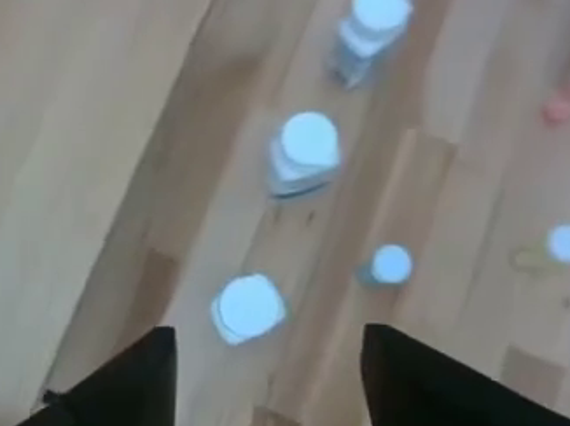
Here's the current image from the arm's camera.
From the wrist camera, does the small bottle at x=369, y=30 show up left or right of the gripper? Tell me briefly.
Confirmed: right.
Could you estimate how far the white bottle at x=249, y=306 is from the fingertips of the gripper? Tell me briefly.
Looks like 26.3 centimetres.
How far is the small bottle at x=369, y=30 in front of your fingers, counting only the direction they point? Tell me briefly.
Roughly 34.7 centimetres.
If I want the jaws centered on the small bottle at x=369, y=30 vertically in the wrist view, how far up or down do I go? Answer in a sentence.
I'd say 6.9 centimetres up.
